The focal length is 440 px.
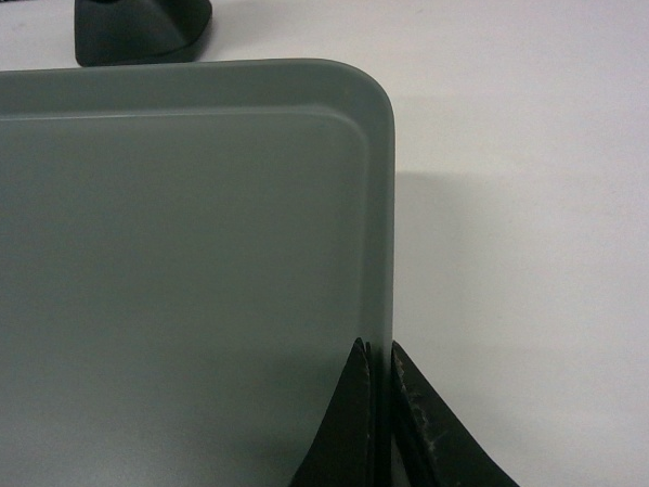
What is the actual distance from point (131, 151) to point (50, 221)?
0.124 feet

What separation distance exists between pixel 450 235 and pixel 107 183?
0.141 m

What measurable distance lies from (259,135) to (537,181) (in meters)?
0.138

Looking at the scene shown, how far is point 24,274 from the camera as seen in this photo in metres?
0.132

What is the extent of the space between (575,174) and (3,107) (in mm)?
262

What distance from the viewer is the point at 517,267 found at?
0.180m

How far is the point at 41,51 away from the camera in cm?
40.2

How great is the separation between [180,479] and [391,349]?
0.186 feet

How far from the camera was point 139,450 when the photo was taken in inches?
3.92

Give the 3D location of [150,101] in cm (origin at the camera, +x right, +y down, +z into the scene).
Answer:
(-7.0, -5.7, 17.6)

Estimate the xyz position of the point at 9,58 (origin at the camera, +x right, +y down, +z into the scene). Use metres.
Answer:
(-0.290, -0.171, 0.404)

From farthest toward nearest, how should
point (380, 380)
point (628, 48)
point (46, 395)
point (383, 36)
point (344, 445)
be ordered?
1. point (383, 36)
2. point (628, 48)
3. point (46, 395)
4. point (380, 380)
5. point (344, 445)

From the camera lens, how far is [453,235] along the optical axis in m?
0.195

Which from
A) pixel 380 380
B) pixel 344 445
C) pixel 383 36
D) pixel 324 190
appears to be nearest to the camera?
pixel 344 445

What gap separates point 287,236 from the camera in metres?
0.130

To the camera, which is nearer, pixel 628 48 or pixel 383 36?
pixel 628 48

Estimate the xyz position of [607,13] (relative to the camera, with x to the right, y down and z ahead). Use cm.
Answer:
(19.2, -15.6, 29.3)

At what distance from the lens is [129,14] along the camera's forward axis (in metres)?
0.307

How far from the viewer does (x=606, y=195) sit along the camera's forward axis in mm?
197

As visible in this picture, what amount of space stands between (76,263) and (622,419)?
18.1cm

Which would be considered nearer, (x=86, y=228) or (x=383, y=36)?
(x=86, y=228)

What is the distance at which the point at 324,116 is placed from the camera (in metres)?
0.156

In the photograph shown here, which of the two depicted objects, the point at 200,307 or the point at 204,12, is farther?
the point at 204,12
